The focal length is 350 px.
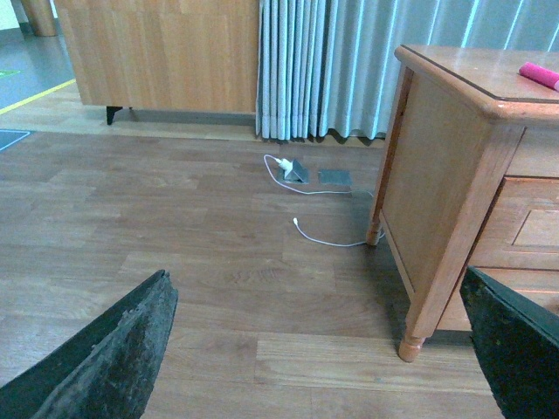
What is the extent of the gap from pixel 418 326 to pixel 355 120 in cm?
123.1

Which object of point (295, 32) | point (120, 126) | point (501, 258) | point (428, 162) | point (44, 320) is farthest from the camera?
point (120, 126)

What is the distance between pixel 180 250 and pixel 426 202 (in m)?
0.65

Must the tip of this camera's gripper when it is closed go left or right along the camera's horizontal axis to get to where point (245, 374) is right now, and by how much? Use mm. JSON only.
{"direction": "left", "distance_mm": 74}

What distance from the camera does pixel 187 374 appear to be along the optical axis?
0.66 m

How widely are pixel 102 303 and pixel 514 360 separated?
871 millimetres

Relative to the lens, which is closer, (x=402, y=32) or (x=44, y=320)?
(x=44, y=320)

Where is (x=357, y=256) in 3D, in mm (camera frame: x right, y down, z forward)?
(217, 116, 967)

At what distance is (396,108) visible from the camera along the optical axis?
2.474 ft

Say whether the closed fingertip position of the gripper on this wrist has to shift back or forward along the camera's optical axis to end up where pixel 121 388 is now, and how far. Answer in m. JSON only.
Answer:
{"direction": "back", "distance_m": 0.029}

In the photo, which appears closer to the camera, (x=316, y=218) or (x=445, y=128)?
(x=445, y=128)

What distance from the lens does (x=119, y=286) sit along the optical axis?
0.84 m

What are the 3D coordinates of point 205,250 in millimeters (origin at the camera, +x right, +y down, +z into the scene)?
(-204, 99, 967)

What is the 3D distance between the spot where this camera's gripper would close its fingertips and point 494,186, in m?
0.43

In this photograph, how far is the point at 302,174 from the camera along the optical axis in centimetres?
135.9

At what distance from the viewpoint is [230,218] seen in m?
1.09

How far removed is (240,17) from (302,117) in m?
0.48

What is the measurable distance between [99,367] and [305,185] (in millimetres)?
1241

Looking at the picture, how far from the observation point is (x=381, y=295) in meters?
0.84

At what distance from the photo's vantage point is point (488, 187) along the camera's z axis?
17.40 inches

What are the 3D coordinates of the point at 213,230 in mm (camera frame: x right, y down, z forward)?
(-196, 49, 1039)

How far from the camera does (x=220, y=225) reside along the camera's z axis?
3.480 ft

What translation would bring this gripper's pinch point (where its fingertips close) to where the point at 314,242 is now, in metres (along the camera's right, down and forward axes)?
(0.093, 0.063, 0.911)

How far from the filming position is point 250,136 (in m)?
1.68

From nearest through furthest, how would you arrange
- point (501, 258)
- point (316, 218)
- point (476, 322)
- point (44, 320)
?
point (476, 322)
point (501, 258)
point (44, 320)
point (316, 218)

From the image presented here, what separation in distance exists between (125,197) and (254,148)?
60.6 cm
